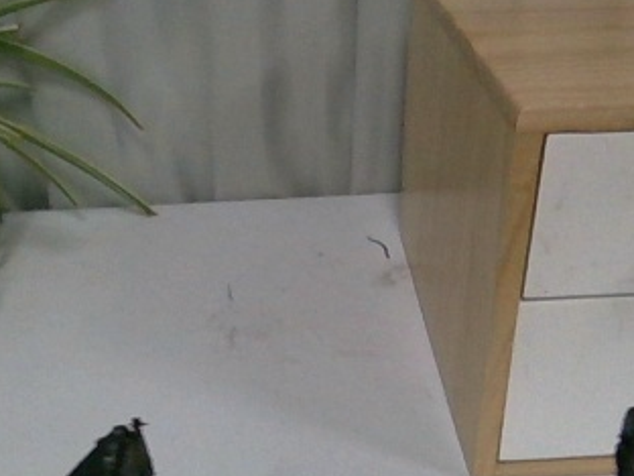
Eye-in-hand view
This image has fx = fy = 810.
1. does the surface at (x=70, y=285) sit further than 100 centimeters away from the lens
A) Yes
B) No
B
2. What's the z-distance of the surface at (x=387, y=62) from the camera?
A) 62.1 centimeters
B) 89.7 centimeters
A
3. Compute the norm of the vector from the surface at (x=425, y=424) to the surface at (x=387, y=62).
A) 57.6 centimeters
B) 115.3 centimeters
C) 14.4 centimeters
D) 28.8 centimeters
D
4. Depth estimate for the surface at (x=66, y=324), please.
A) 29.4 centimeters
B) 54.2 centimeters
B
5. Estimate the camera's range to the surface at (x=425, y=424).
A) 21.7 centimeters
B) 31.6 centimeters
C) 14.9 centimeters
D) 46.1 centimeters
D
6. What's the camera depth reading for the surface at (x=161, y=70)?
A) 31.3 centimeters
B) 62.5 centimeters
B
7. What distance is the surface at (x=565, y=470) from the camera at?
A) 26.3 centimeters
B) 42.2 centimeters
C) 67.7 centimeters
B
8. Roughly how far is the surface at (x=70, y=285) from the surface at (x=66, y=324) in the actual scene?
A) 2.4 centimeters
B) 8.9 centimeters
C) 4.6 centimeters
C
